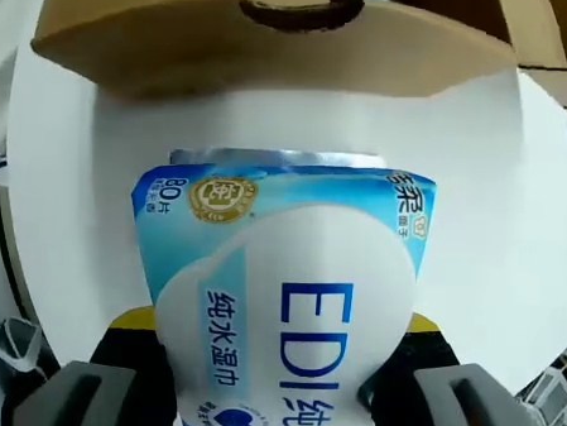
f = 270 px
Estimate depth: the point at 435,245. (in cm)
16.7 centimeters.
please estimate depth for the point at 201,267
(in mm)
67 millimeters.
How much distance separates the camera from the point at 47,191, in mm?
132 millimeters.
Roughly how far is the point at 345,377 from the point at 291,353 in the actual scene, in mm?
19 millimeters.
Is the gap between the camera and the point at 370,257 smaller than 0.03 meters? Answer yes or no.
No.
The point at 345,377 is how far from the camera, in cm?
6.5 centimeters.
